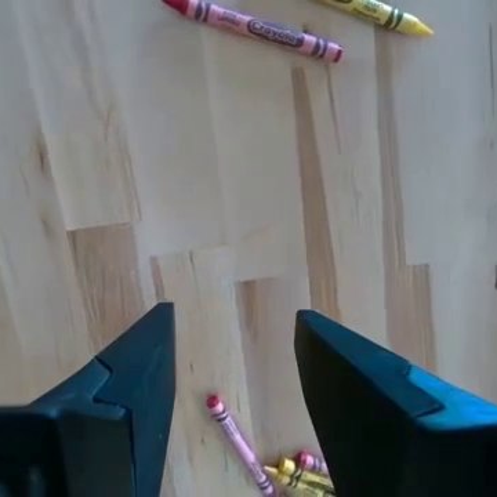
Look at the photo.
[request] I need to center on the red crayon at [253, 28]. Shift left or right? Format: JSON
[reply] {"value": "right"}
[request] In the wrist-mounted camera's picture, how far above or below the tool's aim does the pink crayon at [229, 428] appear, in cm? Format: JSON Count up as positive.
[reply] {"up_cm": -15.5}
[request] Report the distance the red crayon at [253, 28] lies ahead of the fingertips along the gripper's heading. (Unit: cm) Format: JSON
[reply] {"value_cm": 15.4}
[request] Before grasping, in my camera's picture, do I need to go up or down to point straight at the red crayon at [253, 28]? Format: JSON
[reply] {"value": "up"}
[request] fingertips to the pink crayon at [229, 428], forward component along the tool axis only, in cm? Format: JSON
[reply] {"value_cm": 13.5}
